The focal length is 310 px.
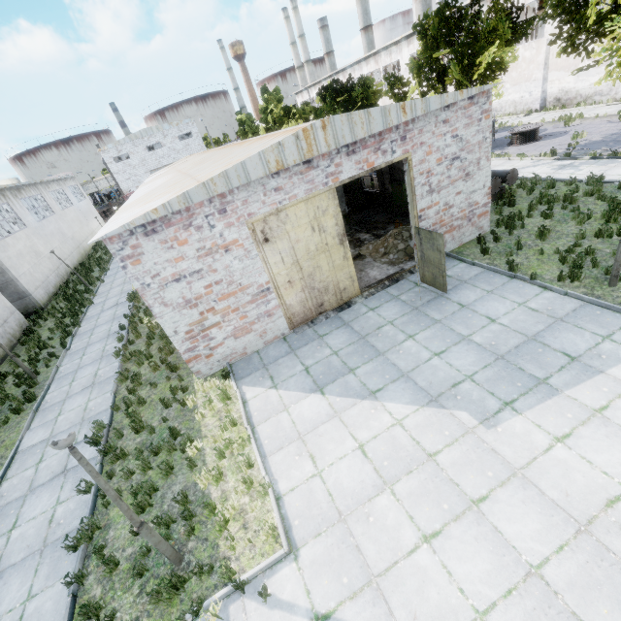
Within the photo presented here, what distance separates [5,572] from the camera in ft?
21.6

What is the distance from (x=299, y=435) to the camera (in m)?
7.27

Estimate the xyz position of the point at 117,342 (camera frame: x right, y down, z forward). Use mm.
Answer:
(-8709, 1426, 14039)

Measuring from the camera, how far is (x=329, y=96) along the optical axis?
2353 cm

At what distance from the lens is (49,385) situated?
1258 centimetres

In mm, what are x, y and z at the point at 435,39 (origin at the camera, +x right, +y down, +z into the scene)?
(6130, -13334, 15266)

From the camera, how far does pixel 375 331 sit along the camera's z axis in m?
9.55

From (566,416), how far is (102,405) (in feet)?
42.1

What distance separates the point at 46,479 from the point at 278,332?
7.52 meters

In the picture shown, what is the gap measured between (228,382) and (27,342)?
14604mm

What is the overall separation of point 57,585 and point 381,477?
6585mm

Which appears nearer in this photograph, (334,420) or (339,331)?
(334,420)

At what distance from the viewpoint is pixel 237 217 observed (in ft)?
28.1

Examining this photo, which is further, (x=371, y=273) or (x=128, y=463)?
(x=371, y=273)

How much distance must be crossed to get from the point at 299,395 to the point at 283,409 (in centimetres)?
56

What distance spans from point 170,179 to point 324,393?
12.2m

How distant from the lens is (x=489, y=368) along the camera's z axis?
7270mm

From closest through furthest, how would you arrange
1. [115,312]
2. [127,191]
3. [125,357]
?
1. [125,357]
2. [115,312]
3. [127,191]

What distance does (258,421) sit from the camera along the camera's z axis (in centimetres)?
797

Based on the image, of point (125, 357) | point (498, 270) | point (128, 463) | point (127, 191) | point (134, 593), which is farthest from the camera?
point (127, 191)

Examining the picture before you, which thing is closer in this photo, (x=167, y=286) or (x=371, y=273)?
(x=167, y=286)

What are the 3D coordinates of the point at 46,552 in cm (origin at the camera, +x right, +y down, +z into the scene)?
(-569, 521, 669)

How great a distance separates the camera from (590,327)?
24.2 feet
